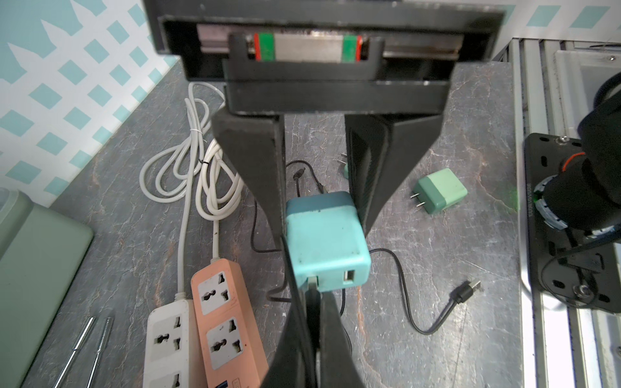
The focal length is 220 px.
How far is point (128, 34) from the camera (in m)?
0.474
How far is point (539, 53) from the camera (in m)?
0.373
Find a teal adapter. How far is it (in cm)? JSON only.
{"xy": [326, 243], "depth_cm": 10.7}
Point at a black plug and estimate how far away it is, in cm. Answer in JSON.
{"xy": [462, 293], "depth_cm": 22.6}
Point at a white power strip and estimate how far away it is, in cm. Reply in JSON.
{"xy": [173, 356], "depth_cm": 22.3}
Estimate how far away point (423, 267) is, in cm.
25.2
